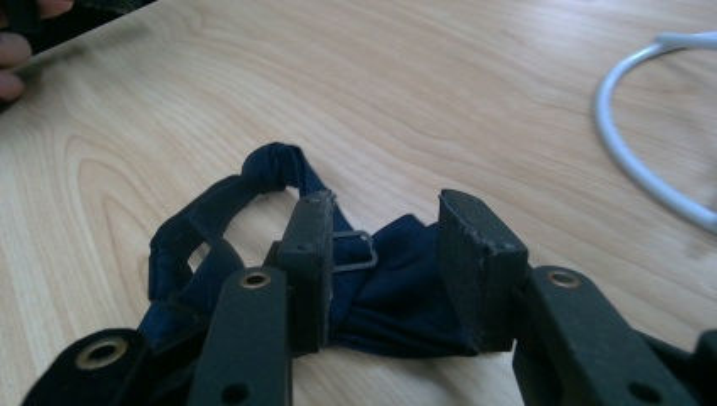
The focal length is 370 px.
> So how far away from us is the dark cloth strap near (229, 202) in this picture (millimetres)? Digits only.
145
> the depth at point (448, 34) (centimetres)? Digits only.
22.2
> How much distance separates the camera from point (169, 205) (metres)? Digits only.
0.165
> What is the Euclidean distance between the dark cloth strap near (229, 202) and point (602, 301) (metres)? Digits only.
0.125
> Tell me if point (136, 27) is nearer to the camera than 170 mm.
no
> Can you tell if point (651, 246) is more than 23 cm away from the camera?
no
